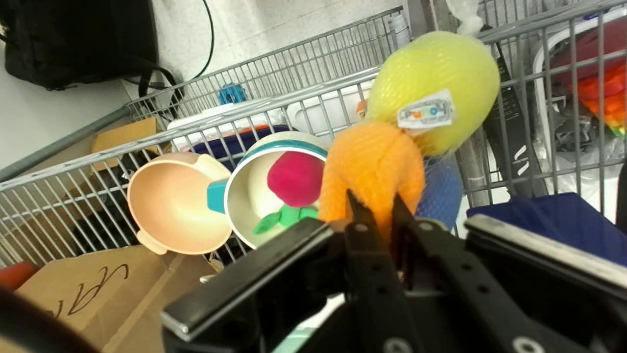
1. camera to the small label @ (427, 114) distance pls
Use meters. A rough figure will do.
about 0.17 m
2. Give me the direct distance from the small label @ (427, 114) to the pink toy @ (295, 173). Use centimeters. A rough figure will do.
about 20 cm
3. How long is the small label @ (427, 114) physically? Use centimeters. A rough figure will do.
about 3 cm
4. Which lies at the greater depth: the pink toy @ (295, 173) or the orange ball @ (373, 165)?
the pink toy
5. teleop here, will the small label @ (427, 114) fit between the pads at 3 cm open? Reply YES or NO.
YES
